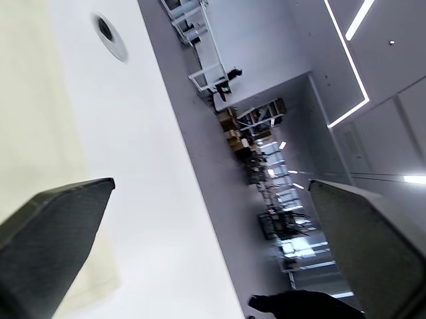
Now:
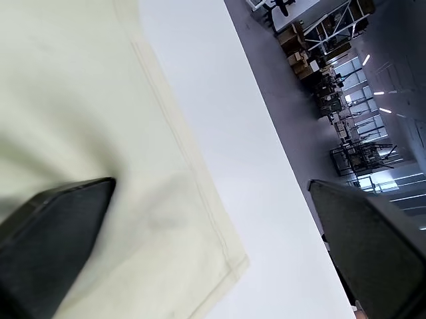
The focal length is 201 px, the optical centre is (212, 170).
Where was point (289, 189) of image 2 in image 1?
[202, 250]
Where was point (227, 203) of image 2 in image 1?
[137, 260]
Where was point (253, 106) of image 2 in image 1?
[177, 178]
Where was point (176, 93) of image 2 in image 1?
[108, 168]
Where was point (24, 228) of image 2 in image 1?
on the gripper
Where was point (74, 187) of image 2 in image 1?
on the gripper
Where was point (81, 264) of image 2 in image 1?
on the gripper
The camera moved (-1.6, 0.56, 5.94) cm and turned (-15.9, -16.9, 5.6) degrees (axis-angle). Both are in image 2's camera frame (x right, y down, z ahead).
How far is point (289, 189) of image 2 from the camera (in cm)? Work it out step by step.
Match in image 1: (202, 250)
Lens distortion: small
Without the rotation = (202, 250) rotated by (15.9, 16.9, -5.6) degrees = (266, 189)
Parallax in x = 266 - 289 = -23 px
Pixels from centre = 266 - 212 = 54 px
Depth = (focal length * move right - pixels from centre * move ahead) / parallax = (201 * (-1.6) - 54 * 5.94) / (-23) = (-321.6 - 320.76) / (-23) = -642.36 / (-23) = 27.9 cm
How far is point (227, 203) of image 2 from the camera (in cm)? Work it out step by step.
Match in image 1: (137, 260)
Lens distortion: small
Without the rotation = (137, 260) rotated by (15.9, 16.9, -5.6) degrees = (208, 199)
Parallax in x = 208 - 227 = -19 px
Pixels from centre = 208 - 212 = -4 px
Depth = (focal length * move right - pixels from centre * move ahead) / parallax = (201 * (-1.6) - (-4) * 5.94) / (-19) = (-321.6 - (-23.76)) / (-19) = -297.84 / (-19) = 15.7 cm
